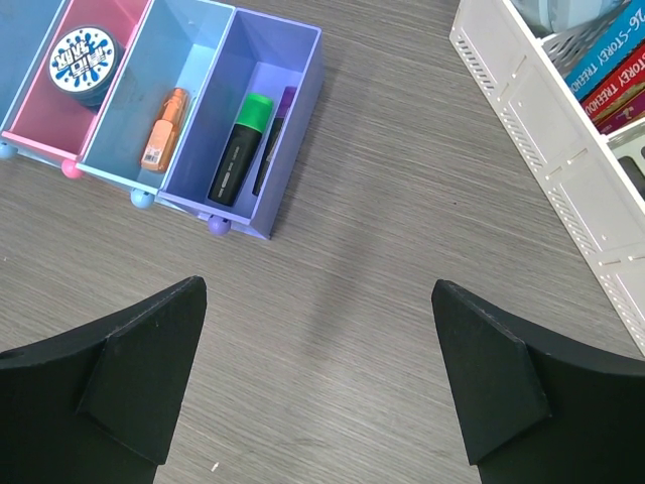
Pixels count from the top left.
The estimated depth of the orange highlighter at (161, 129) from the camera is 0.363 m.
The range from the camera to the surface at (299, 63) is 0.359 m.
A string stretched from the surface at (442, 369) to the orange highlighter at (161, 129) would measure 0.327 m.
